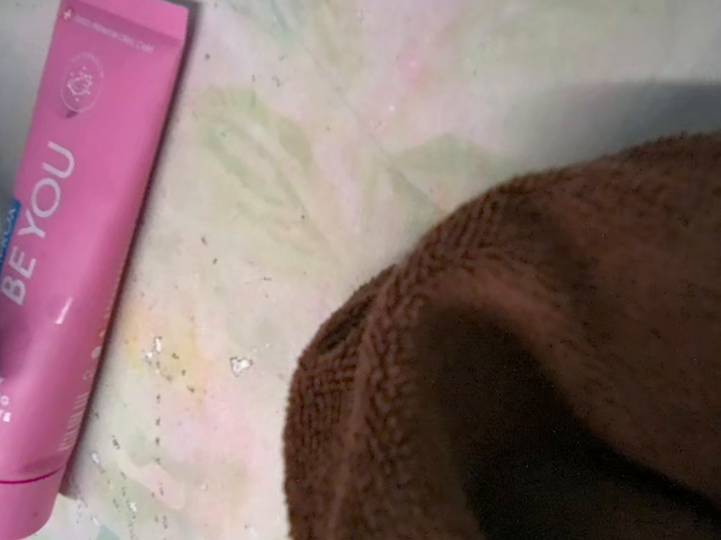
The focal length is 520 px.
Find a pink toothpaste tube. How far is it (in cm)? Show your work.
Pixel: (116, 54)
Edges: (0, 249), (120, 279)
Size in the image = √((120 − 0)² + (279 − 249)²) = 124 px
True size ≈ 3.2 cm
Depth = focal length × true size / size in the image = 520 × 3.2 / 124 = 13.4 cm
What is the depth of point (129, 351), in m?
0.15
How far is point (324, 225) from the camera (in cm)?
11.8
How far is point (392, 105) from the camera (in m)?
0.11
